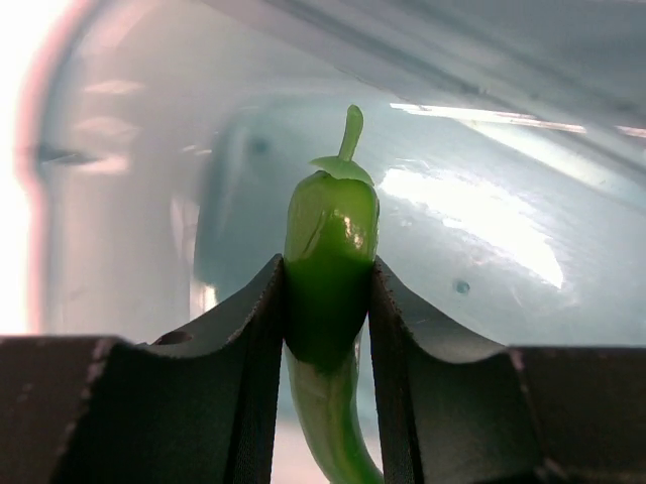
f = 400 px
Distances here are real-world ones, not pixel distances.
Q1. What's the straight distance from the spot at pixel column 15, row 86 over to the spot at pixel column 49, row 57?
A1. approx. 23 mm

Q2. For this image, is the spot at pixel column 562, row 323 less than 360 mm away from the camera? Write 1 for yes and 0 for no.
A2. 1

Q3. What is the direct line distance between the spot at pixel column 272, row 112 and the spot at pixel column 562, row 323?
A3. approx. 190 mm

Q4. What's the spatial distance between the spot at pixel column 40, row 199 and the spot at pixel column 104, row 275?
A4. approx. 51 mm

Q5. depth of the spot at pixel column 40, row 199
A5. approx. 204 mm

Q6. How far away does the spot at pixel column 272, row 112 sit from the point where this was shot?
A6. approx. 197 mm

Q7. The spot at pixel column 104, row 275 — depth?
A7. approx. 210 mm

